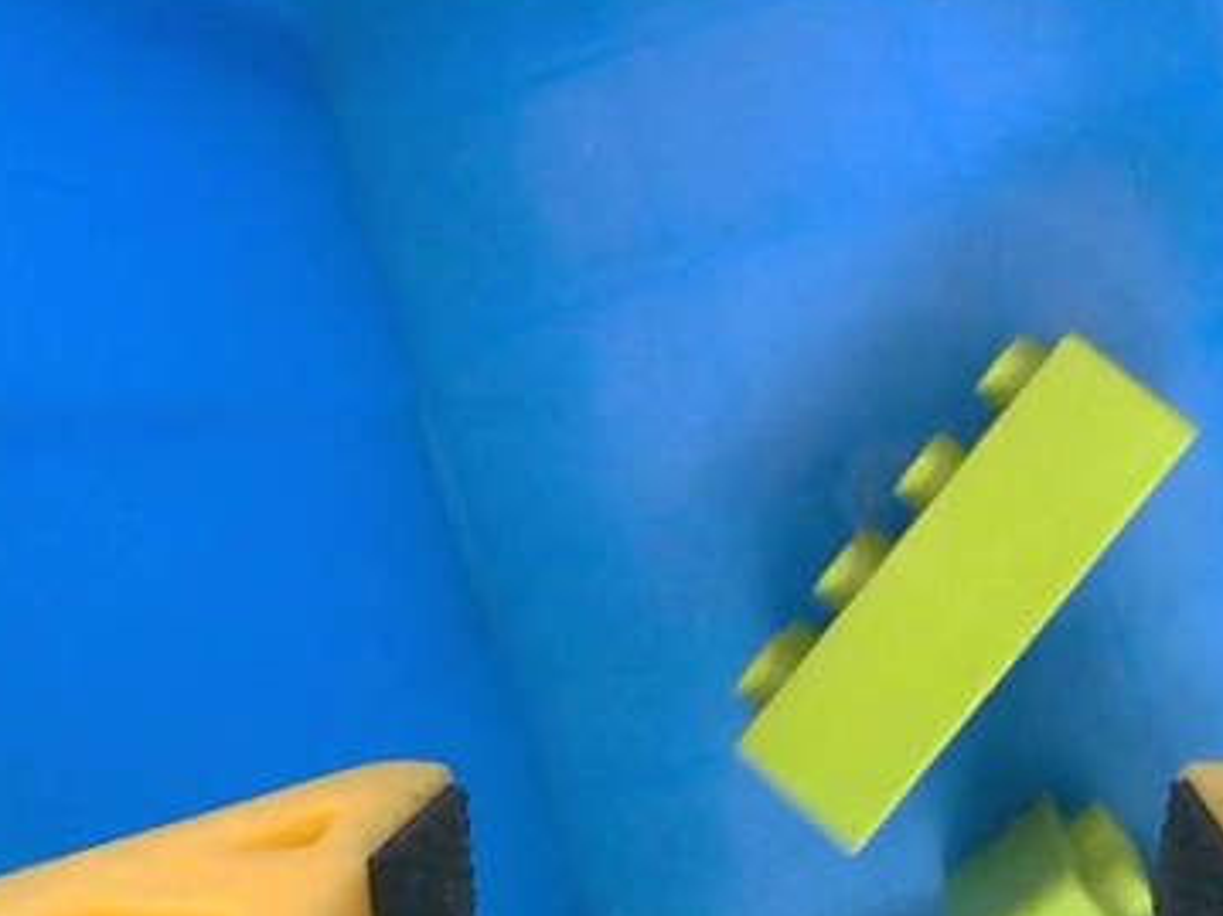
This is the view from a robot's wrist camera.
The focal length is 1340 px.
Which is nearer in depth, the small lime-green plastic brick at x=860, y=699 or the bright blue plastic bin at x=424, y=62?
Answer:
The small lime-green plastic brick.
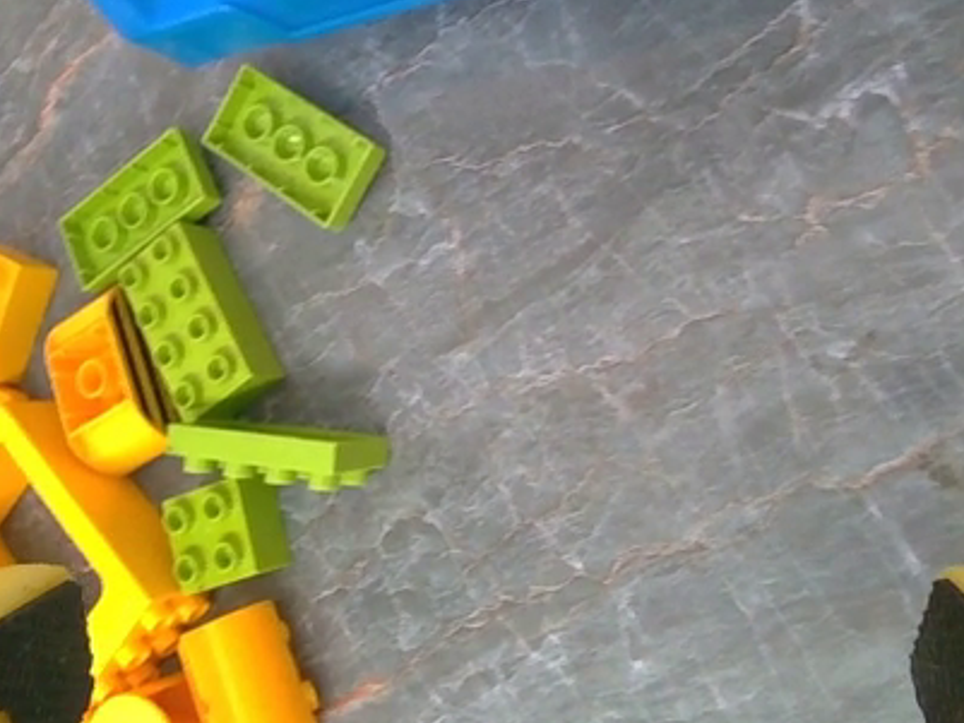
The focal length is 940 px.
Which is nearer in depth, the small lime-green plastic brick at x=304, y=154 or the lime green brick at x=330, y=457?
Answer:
The lime green brick.
